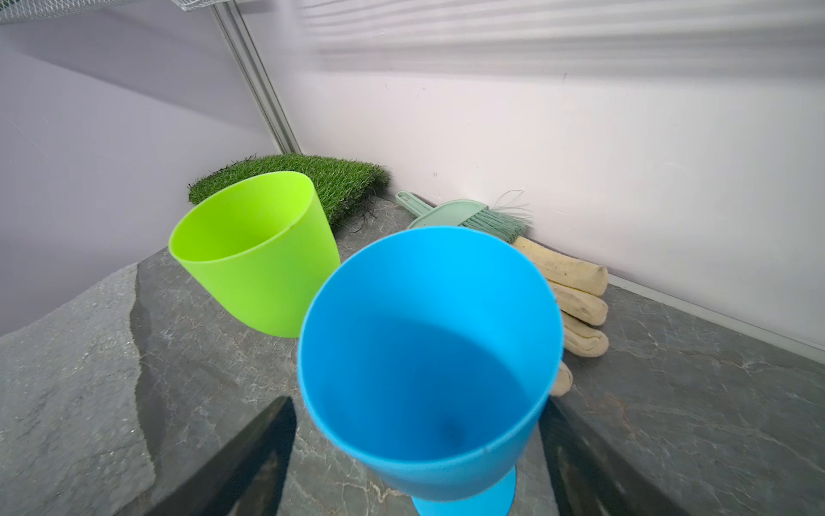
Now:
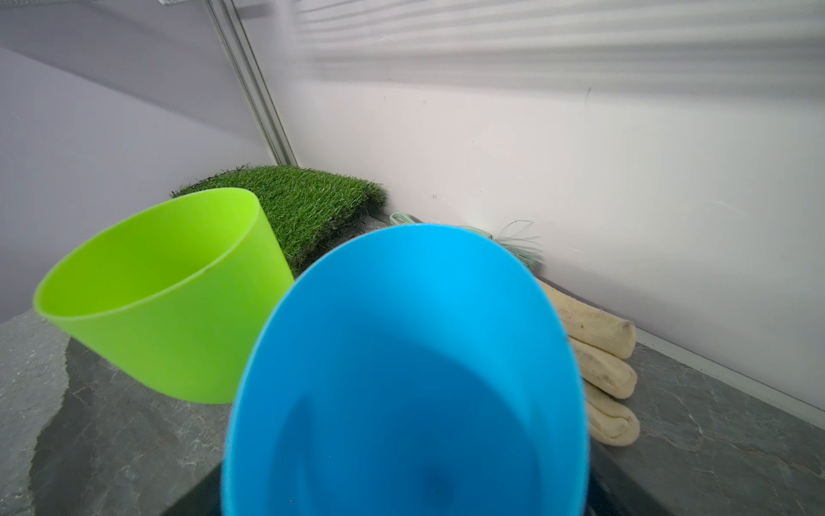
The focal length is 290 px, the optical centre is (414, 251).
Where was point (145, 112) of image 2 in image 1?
[160, 110]
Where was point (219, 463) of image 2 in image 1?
[276, 399]
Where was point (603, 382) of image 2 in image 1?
[581, 313]
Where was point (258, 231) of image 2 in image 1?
[314, 207]
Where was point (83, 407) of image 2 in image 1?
[149, 369]
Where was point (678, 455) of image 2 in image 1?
[638, 362]
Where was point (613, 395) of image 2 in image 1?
[589, 323]
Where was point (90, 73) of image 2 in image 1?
[108, 75]
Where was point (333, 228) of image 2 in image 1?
[345, 208]
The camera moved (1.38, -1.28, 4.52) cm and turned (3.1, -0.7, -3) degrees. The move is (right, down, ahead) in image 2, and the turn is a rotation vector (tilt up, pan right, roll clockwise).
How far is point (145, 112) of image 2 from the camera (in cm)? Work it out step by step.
In image 1: (160, 110)
Lens distortion: small, but non-square pixels can throw off triangulation
Depth by eye ≈ 44.6 cm
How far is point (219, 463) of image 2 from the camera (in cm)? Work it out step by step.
In image 1: (276, 399)
Lens distortion: small, but non-square pixels can throw off triangulation
Depth by eye ≈ 21.2 cm
